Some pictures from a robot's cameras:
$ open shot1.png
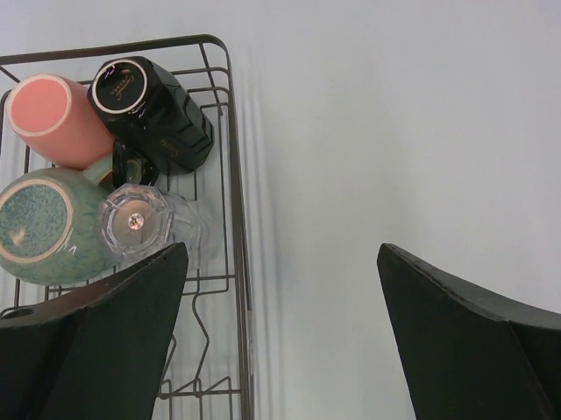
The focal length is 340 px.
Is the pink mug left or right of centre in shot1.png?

left

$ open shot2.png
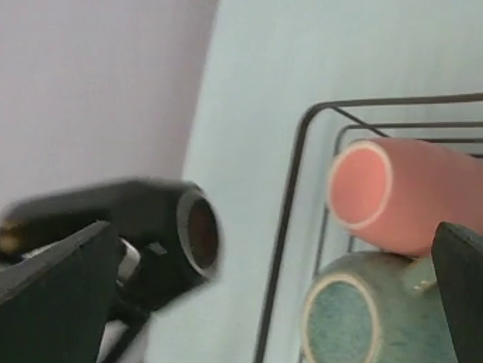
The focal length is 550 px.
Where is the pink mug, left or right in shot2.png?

right

